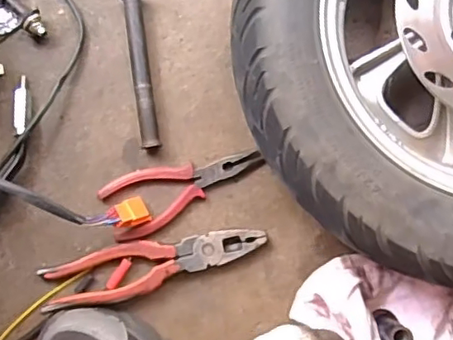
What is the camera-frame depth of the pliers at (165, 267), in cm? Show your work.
Edges: (44, 306), (267, 236)
Actual span parallel to the image plane ≈ 19.9 cm
Span in the image = √((267 - 44)² + (306 - 236)²) = 234 px
Focal length ≈ 570 px
Distance from the camera = focal length × actual span / span in the image = 570 × 19.9 / 234 = 48.5 cm
